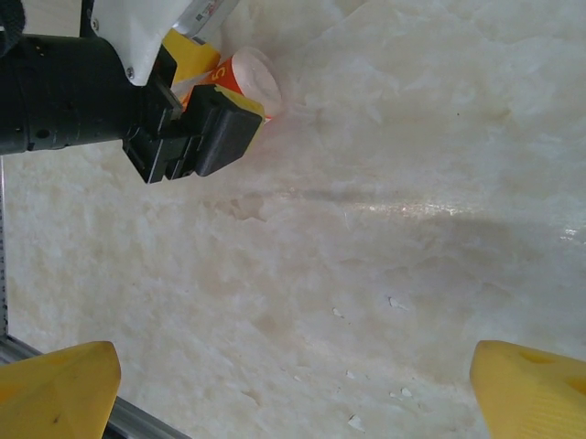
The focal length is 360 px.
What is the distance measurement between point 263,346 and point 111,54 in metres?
0.28

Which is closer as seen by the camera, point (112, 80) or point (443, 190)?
point (112, 80)

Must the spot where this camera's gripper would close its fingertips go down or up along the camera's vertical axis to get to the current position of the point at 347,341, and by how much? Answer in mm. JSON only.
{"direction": "down", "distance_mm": 66}

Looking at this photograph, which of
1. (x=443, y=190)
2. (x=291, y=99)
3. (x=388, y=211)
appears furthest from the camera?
(x=291, y=99)

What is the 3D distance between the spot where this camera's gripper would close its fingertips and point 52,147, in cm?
17.4

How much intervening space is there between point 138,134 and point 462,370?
0.902 feet

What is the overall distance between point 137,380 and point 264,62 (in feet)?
1.35

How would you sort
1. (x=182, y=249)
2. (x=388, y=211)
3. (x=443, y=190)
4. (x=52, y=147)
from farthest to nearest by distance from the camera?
(x=182, y=249) → (x=388, y=211) → (x=443, y=190) → (x=52, y=147)

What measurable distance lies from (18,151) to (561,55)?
31.2cm

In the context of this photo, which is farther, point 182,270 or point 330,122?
point 182,270

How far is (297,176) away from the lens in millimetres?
319

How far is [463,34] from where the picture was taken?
0.805 ft

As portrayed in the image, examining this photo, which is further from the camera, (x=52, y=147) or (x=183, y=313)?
(x=183, y=313)

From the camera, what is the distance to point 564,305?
0.23 m

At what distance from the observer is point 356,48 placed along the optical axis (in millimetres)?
283

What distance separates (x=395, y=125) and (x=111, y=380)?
0.816 ft

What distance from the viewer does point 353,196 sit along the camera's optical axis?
29.4 centimetres

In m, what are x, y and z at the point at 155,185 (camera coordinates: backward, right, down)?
(-0.412, -0.158, -0.044)

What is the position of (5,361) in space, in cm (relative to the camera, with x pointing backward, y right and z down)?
(-65.3, -52.6, 25.4)

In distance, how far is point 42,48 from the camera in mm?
170

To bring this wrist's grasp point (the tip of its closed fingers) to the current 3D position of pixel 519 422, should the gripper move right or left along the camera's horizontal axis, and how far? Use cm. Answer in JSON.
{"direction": "right", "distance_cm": 4.8}

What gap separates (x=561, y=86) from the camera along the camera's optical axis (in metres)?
0.22

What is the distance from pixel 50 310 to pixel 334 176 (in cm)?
51.2

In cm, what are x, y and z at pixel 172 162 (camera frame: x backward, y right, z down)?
(-22.7, -7.6, -3.9)

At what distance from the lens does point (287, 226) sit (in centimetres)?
32.8

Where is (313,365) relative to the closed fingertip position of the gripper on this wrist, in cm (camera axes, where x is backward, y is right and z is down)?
(-23.2, 1.8, 9.4)

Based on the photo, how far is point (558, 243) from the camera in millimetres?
228
